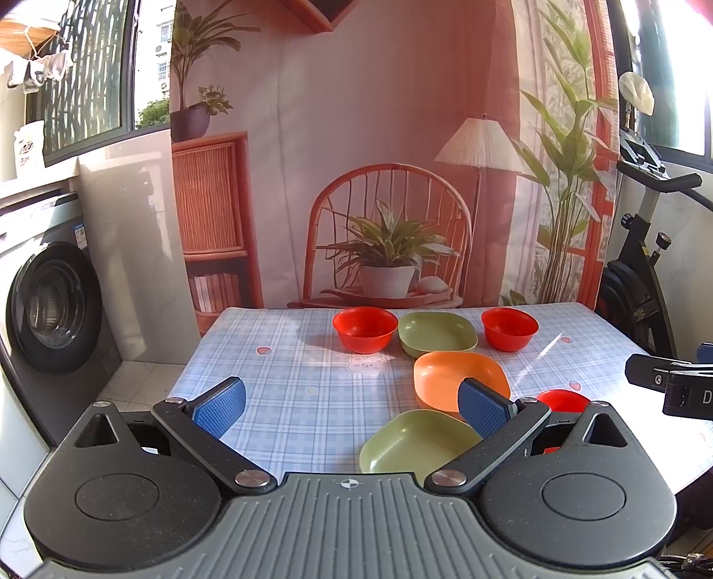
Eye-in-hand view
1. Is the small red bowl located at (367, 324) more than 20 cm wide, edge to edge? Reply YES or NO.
NO
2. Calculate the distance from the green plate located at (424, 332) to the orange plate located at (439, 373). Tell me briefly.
Best guess: 12 cm.
